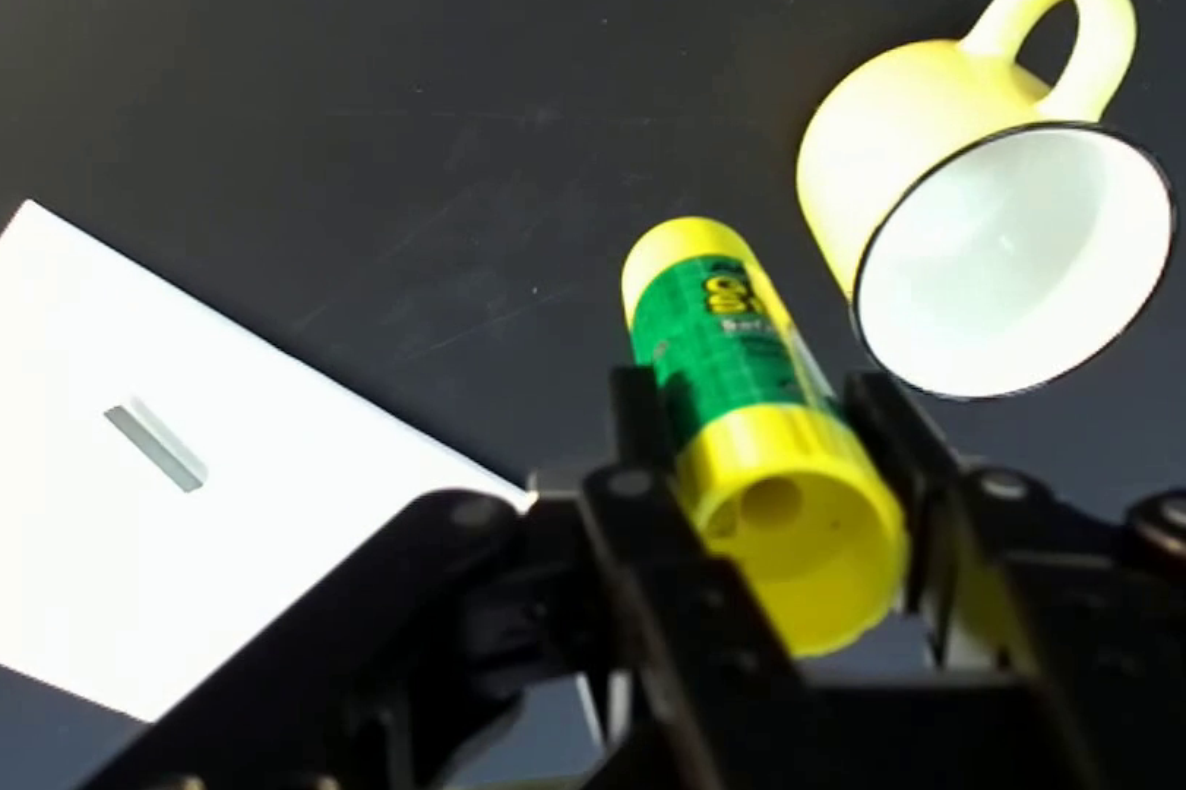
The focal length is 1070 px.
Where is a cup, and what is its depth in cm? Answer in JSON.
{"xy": [992, 217], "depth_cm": 38.5}
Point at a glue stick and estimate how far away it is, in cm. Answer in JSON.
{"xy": [784, 495], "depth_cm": 16.1}
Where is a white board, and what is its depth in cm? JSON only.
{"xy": [24, 536], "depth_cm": 44.7}
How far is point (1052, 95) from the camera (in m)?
0.304
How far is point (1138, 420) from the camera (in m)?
0.475
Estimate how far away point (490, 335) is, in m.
0.419
